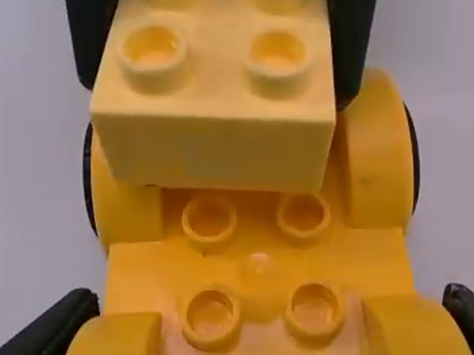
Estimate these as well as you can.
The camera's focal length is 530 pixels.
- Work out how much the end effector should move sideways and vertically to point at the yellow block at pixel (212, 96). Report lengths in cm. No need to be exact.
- Left by 1cm, then up by 4cm
